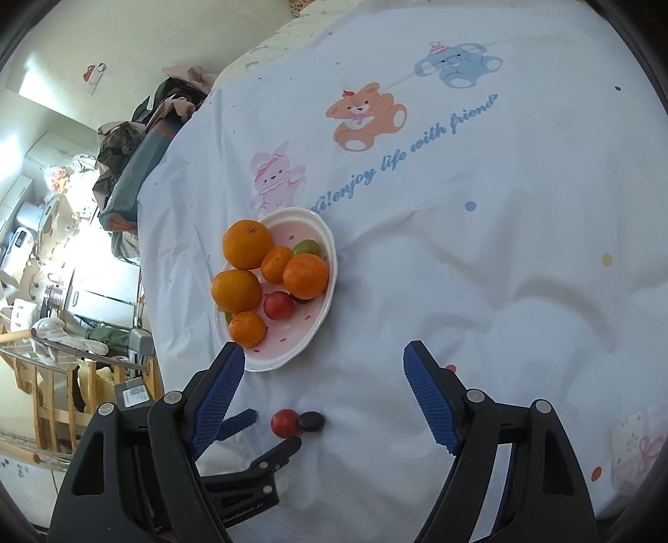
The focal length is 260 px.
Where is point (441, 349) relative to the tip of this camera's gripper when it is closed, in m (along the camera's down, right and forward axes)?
(0.018, 0.089, 0.048)

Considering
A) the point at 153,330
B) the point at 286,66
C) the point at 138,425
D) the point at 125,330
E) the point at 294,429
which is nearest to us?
the point at 138,425

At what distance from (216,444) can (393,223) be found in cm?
34.2

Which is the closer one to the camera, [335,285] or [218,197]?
[335,285]

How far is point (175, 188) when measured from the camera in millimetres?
520

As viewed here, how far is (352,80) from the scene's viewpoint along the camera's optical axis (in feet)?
1.071

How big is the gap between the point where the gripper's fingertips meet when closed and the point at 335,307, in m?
0.119

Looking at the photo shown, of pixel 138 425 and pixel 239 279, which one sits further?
pixel 239 279

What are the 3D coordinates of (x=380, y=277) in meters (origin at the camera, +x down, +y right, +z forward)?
(0.000, 0.050, 0.226)

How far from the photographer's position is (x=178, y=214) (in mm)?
493

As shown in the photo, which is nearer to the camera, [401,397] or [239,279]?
[401,397]

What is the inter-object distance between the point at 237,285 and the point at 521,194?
30.5 centimetres

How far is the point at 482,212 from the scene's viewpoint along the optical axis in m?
0.180

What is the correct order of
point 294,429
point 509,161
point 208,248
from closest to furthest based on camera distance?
point 509,161 → point 294,429 → point 208,248

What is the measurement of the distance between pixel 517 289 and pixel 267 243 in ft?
0.882

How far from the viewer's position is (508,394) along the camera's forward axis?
5.19 inches

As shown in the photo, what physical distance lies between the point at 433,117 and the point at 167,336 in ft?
1.708

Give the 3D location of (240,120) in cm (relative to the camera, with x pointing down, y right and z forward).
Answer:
(-35.7, -18.9, 48.4)

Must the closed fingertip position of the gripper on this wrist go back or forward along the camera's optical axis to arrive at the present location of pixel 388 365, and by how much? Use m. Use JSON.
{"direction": "forward", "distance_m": 0.068}

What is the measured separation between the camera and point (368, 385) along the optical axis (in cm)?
20.2

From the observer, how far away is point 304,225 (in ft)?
0.962

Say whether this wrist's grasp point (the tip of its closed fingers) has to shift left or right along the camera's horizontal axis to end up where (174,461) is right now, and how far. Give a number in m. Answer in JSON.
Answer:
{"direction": "left", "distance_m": 0.040}

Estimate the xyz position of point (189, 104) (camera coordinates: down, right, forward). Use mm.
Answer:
(-665, -514, 719)

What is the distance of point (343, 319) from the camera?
0.781 feet

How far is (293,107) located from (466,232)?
0.385 metres

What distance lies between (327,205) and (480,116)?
20.6cm

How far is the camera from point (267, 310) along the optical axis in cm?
27.7
